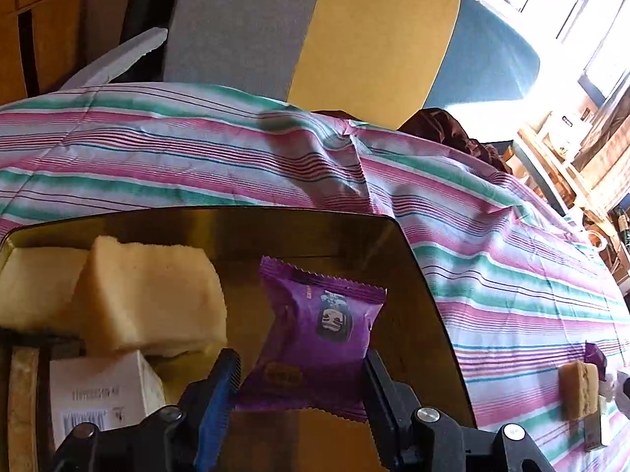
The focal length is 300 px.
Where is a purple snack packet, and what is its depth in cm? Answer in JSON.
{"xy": [317, 341], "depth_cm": 10.5}
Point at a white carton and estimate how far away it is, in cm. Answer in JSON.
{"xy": [103, 392], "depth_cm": 10.4}
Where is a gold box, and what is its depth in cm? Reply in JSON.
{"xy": [417, 279], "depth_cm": 18.1}
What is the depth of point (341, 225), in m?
0.203
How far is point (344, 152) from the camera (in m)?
0.300
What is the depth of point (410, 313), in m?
0.189
